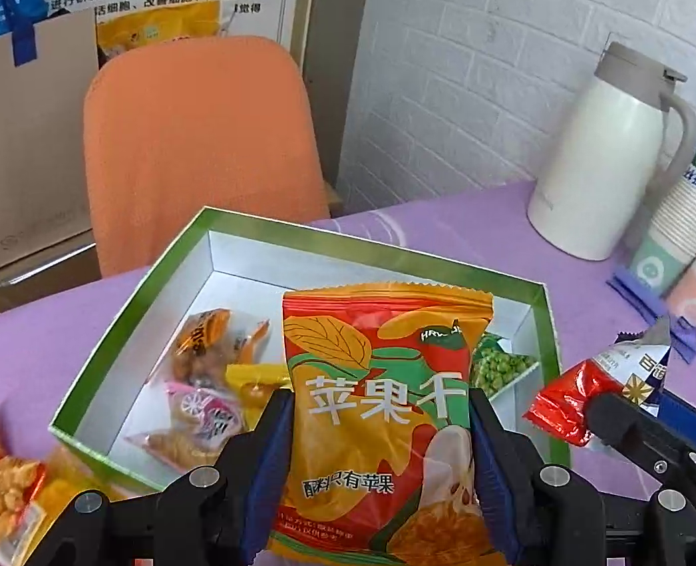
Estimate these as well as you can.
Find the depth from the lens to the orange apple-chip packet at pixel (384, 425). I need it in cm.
Maybe 10.1 centimetres.

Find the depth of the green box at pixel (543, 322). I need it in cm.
Maybe 27.1 centimetres.

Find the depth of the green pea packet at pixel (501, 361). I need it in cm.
Maybe 26.5 centimetres.

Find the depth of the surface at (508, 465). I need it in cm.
Maybe 7.9 centimetres.

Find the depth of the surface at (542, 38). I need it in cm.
Maybe 47.9 centimetres.

